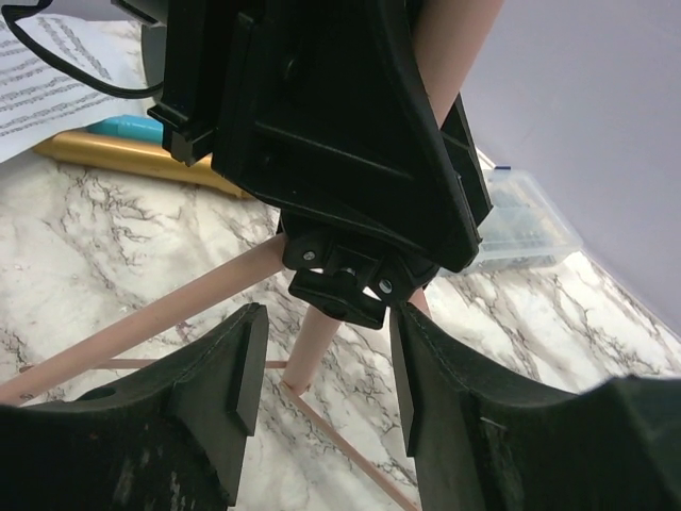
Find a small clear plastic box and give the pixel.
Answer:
(521, 224)

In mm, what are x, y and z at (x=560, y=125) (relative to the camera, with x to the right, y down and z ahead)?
(291, -179, 556)

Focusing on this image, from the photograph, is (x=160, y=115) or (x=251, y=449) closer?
(x=160, y=115)

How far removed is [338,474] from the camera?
0.31 metres

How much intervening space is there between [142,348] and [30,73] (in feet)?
1.28

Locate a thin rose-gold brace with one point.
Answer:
(351,451)

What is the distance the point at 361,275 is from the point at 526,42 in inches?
22.00

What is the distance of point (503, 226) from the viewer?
1.591 feet

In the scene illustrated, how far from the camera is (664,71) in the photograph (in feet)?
1.48

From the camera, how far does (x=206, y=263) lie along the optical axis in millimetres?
390

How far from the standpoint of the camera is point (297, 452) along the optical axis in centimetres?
30.7

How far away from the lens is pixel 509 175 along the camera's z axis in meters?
0.55

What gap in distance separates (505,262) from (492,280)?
2.7 centimetres

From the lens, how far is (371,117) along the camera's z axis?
112 mm

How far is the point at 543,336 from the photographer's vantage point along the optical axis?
17.49 inches

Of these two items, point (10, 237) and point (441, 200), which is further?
point (10, 237)

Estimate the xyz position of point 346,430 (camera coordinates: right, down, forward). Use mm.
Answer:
(2, 136, 328)

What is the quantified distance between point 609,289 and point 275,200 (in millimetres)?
539

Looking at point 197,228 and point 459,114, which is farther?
point 197,228
